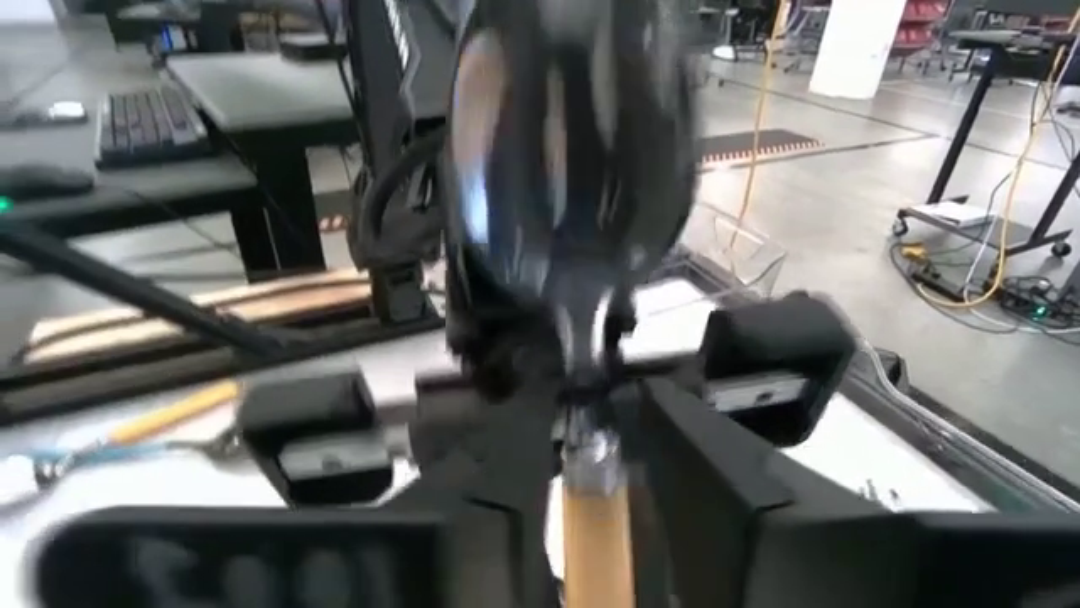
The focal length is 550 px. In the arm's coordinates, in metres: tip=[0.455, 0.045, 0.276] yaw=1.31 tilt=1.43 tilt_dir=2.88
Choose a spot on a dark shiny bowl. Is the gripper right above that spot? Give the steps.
Dark shiny bowl: at (566, 169)
Spot straight below the gripper: (596, 440)
Error right in the picture ≈ -0.007 m
Error up in the picture ≈ 0.016 m
Picture right, in the arm's axes = (cos(yaw), sin(yaw)) = (cos(1.31), sin(1.31)) = (0.258, 0.966)
Picture up, in the arm's axes = (-sin(yaw), cos(yaw)) = (-0.966, 0.258)
Move = error right × picture right + error up × picture up = -0.007 × (0.258, 0.966) + 0.016 × (-0.966, 0.258) = (-0.017, -0.003) m
New position = tip + move = (0.455, 0.045) + (-0.017, -0.003) = (0.438, 0.042) m
Distance to move = √((-0.017)² + (-0.003)²) = 0.017 m
Lined up (within 0.02 m)? 0.017 < 0.02, so yes
